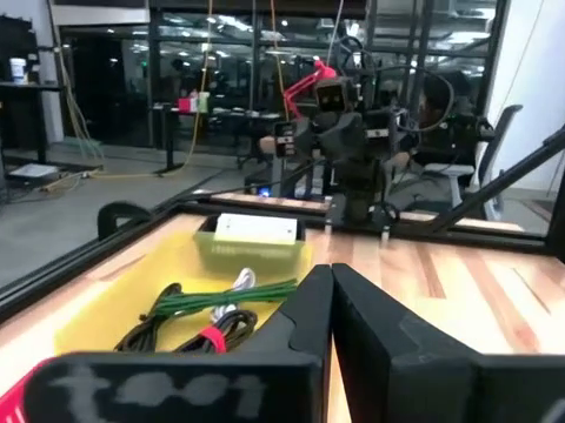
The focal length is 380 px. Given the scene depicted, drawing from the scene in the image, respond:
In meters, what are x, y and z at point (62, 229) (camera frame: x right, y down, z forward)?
(-1.718, 0.144, 3.047)

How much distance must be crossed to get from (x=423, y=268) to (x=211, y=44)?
16.031ft

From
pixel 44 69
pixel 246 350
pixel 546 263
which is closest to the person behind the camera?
pixel 246 350

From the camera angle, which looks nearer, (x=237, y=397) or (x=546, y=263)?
(x=237, y=397)

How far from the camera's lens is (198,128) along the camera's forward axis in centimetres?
511.9

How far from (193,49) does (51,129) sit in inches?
87.76

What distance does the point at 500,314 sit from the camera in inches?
18.84

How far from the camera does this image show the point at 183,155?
17.578 feet

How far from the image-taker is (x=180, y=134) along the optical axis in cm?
526.3

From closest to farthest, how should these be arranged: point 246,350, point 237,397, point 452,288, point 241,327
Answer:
point 237,397 → point 246,350 → point 241,327 → point 452,288

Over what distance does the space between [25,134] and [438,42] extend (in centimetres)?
475.8

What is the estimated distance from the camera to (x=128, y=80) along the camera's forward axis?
5.159 m

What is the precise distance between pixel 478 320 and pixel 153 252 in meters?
0.409

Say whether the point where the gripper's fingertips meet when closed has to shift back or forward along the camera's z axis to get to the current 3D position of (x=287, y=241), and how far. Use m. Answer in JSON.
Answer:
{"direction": "forward", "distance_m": 0.397}

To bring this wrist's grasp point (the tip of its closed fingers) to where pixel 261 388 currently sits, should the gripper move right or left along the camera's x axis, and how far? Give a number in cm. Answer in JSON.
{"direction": "left", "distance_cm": 1.7}

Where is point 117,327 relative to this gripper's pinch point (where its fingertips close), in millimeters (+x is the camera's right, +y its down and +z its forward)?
(-180, 96, 276)

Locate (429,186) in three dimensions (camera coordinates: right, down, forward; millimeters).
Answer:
(898, -154, 2294)

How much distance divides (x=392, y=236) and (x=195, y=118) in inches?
183.68

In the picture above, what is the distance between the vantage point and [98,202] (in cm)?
376.9

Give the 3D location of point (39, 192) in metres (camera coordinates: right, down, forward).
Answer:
(-2.458, -0.195, 3.944)

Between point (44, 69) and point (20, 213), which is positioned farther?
point (44, 69)

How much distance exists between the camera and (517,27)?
3.433 m

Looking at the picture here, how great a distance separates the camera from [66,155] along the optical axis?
17.096 feet

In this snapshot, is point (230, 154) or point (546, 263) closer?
point (546, 263)

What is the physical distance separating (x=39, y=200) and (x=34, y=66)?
1.438m

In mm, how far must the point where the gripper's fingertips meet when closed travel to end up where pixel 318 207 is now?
758

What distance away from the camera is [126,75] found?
5.151 meters
